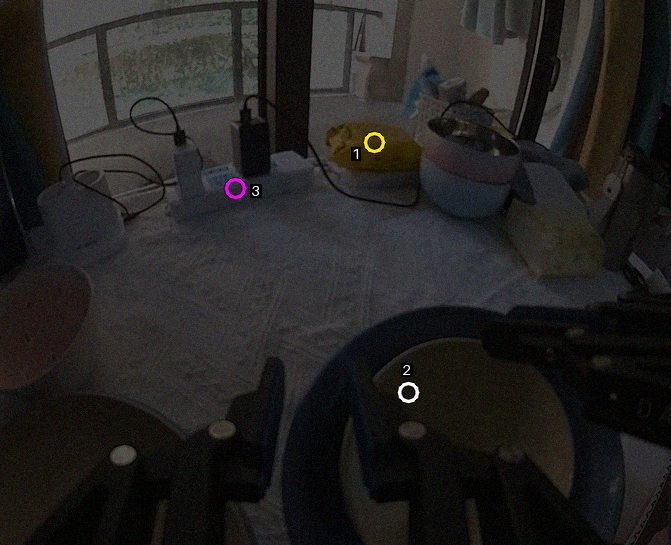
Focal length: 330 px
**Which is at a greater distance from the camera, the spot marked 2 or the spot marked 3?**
spot marked 3

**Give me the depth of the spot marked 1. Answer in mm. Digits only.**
398

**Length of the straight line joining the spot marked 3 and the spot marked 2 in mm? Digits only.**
307

